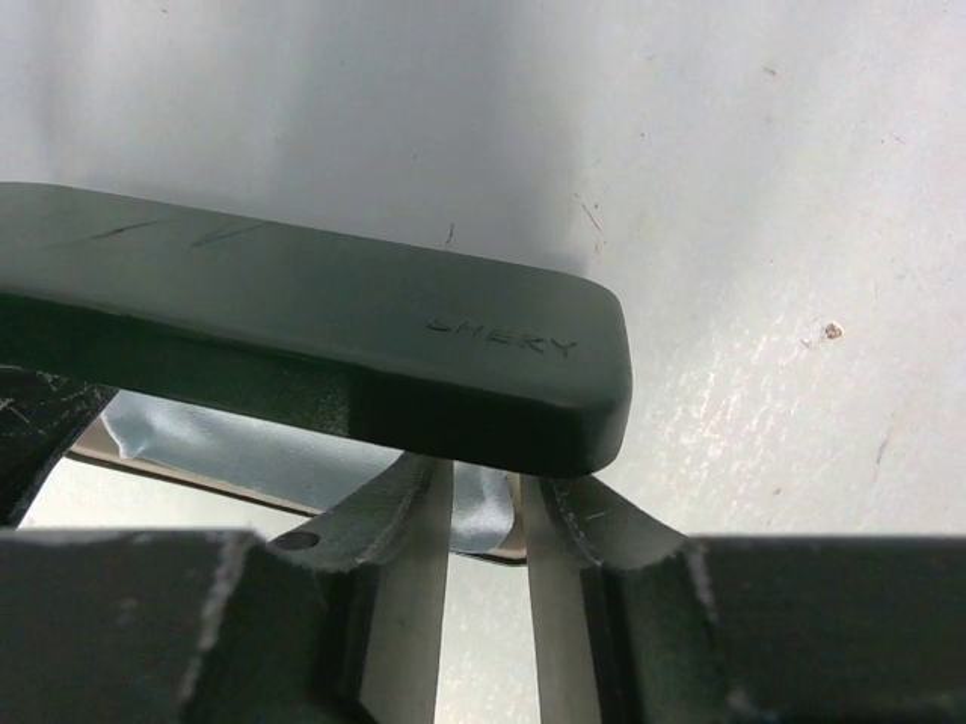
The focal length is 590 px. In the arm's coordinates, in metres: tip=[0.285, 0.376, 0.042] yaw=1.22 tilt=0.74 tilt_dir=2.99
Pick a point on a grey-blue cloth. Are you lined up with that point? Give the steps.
Grey-blue cloth: at (299, 466)
Where the gripper would land if it went straight down: (499, 412)
Error right in the picture ~ -0.061 m
Error up in the picture ~ -0.019 m
Picture right, in the arm's axes = (cos(yaw), sin(yaw)) = (cos(1.22), sin(1.22)) = (0.344, 0.939)
Picture up, in the arm's axes = (-sin(yaw), cos(yaw)) = (-0.939, 0.344)
Move = error right * picture right + error up * picture up = -0.061 * (0.344, 0.939) + (-0.019) * (-0.939, 0.344) = (-0.003, -0.064) m
Target = tip + move = (0.285, 0.376) + (-0.003, -0.064) = (0.282, 0.312) m
Length of the move = sqrt((-0.003)**2 + (-0.064)**2) = 0.064 m
Lined up (within 0.02 m)? 0.064 >= 0.02, so no
